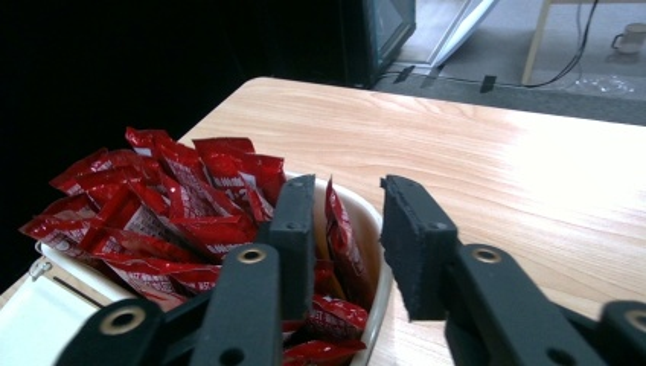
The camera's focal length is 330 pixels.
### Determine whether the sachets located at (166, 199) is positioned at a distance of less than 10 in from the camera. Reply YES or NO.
YES.

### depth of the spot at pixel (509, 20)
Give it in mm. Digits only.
1872

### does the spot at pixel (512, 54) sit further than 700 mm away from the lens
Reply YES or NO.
YES.

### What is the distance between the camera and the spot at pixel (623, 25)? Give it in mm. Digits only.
1604

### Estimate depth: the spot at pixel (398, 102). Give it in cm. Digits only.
40.5

